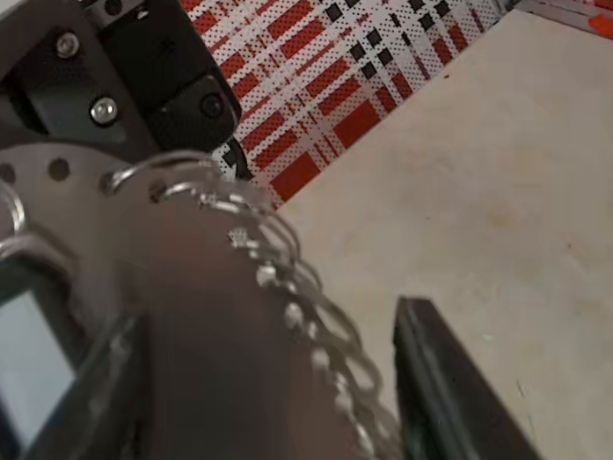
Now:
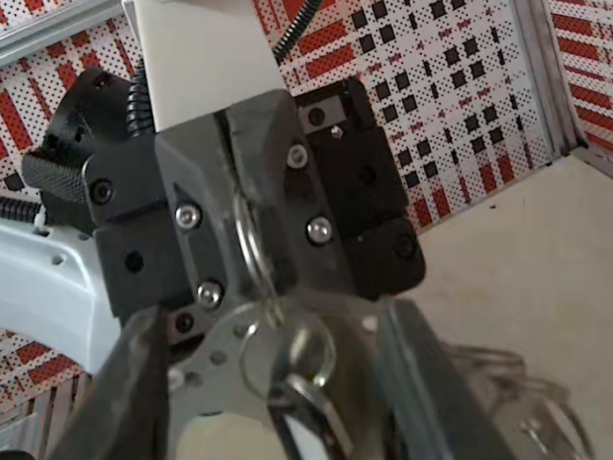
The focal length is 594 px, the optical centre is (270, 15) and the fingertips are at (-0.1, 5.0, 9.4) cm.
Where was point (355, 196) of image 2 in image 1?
[155, 71]
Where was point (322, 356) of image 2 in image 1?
[11, 227]
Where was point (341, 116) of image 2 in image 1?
out of view
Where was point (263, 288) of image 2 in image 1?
out of view
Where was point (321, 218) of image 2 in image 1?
[105, 99]
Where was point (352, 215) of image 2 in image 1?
[155, 90]
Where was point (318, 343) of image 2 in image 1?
out of view
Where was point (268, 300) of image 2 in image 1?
out of view
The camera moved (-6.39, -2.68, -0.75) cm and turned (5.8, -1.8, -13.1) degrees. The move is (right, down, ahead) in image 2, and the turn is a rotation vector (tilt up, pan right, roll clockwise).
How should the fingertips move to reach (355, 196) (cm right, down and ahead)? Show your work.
Match in image 1: (155, 71)
Lens distortion: small
With the camera's turn undone = (155, 71) rotated by (-5.8, 1.8, 13.1) degrees = (156, 106)
Shift in x = 156 - 355 = -199 px
Pixels from centre = 156 - 270 = -114 px
Depth = (focal length × move right - pixels from centre × move ahead) / shift = (594 × (-6.39) - (-114) × (-0.75)) / (-199) = (-3795.66 - 85.5) / (-199) = -3881.16 / (-199) = 19.5 cm
Right of the camera ≈ 2.8 cm
Down from the camera ≈ 5.6 cm
From the fingertips = (right, down, depth) - fingertips = (2.8, 5.6, 19.5) - (-0.1, 5.0, 9.4) = (2.9, 0.6, 10.1) cm
Between the fingers? no
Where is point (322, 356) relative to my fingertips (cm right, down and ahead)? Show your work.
Match in image 1: (11, 227)
Lens distortion: small
With the camera's turn undone = (11, 227) rotated by (-5.8, 1.8, 13.1) degrees = (-25, 228)
Shift in x = -25 - 322 = -347 px
Pixels from centre = -25 - 270 = -295 px
Depth = (focal length × move right - pixels from centre × move ahead) / shift = (594 × (-6.39) - (-295) × (-0.75)) / (-347) = (-3795.66 - 221.25) / (-347) = -4016.91 / (-347) = 11.6 cm
Right of the camera ≈ 1.0 cm
Down from the camera ≈ 6.3 cm
From the fingertips = (right, down, depth) - fingertips = (1.0, 6.3, 11.6) - (-0.1, 5.0, 9.4) = (1.1, 1.3, 2.2) cm
Between the fingers? no
